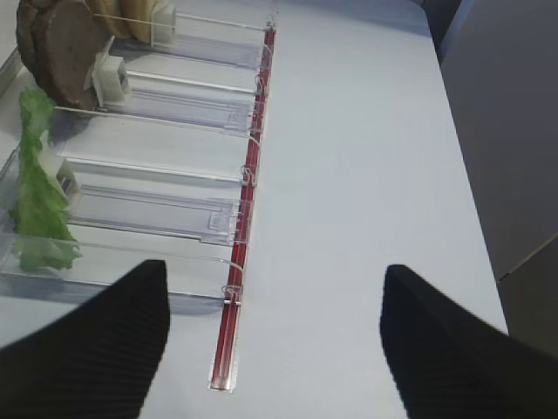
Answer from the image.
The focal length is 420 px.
How far off are the gripper fingertips from the red strip at (248, 174), in millimetres?
It measures 249 mm.
